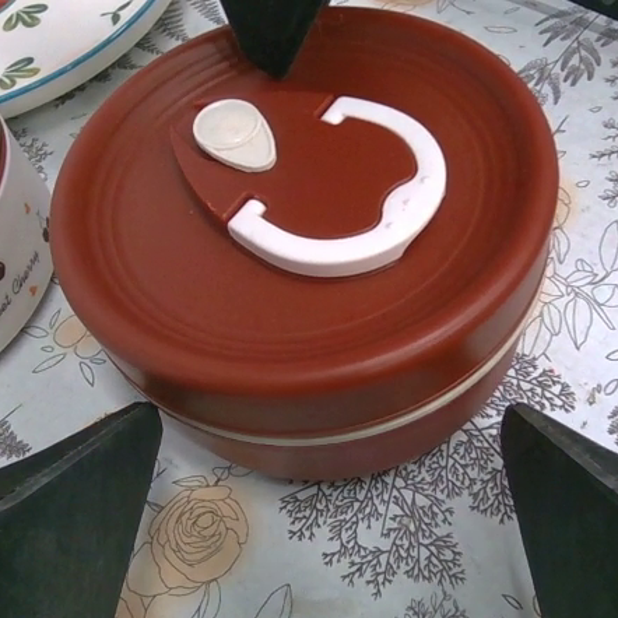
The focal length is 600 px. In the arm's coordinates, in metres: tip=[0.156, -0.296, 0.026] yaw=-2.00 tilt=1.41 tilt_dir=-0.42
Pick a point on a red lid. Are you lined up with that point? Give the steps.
Red lid: at (274, 353)
Spot straight below the gripper: (332, 417)
Offset right in the picture ≈ -0.007 m
Offset up in the picture ≈ -0.003 m
Picture right, in the arm's axes = (cos(yaw), sin(yaw)) = (cos(-2.00), sin(-2.00)) = (-0.416, -0.909)
Picture up, in the arm's axes = (-sin(yaw), cos(yaw)) = (0.909, -0.416)
Move = offset right × picture right + offset up × picture up = -0.007 × (-0.416, -0.909) + (-0.003) × (0.909, -0.416) = (0.000, 0.008) m
Target = tip + move = (0.156, -0.296) + (0.000, 0.008) = (0.156, -0.288) m
Length of the move = √(0.000² + 0.008²) = 0.008 m
Lined up (within 0.02 m)? 0.008 < 0.02, so yes
